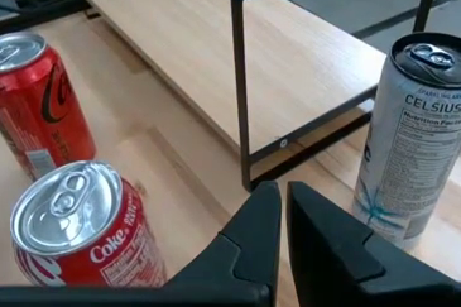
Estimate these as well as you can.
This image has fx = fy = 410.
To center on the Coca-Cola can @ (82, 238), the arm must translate left.
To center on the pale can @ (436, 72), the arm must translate right.
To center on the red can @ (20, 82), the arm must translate left.
